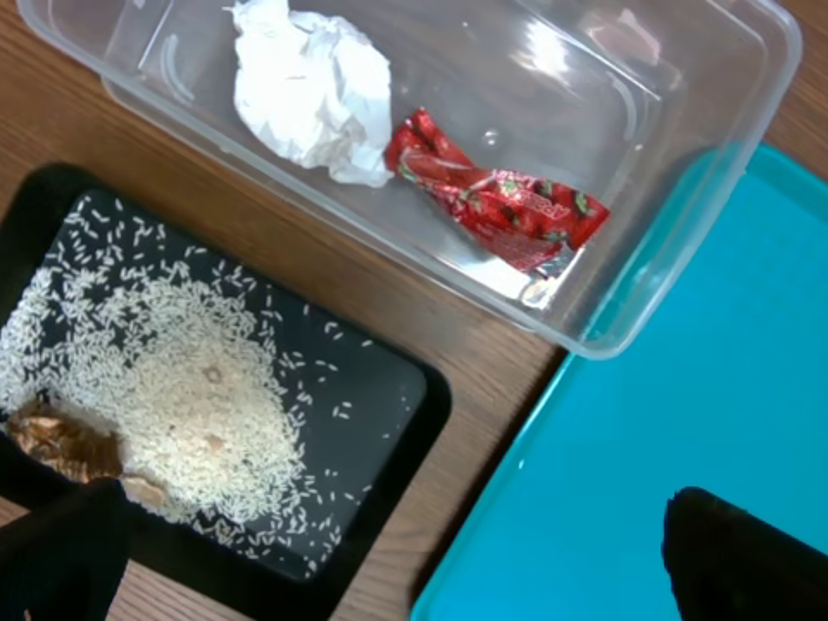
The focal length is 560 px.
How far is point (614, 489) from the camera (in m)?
0.378
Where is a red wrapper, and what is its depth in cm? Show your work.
Location: (501, 200)
Edges: (389, 147), (582, 247)
Span in the image = sqrt((582 - 389)^2 + (247 - 147)^2) = 217 px
Actual span ≈ 12.3 cm
Depth = focal length * actual span / span in the image = 560 * 12.3 / 217 = 31.7 cm
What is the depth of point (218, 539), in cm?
36.4
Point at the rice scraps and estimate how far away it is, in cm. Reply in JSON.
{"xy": [183, 397], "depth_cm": 35.1}
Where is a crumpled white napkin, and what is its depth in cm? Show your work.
Location: (304, 87)
Edges: (233, 94), (390, 94)
Span in the image = 390 - 233 = 157 px
Actual span ≈ 8.6 cm
Depth = focal length * actual span / span in the image = 560 * 8.6 / 157 = 30.7 cm
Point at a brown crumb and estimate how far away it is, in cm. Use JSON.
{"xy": [73, 447], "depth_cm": 33.5}
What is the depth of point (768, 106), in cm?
25.5
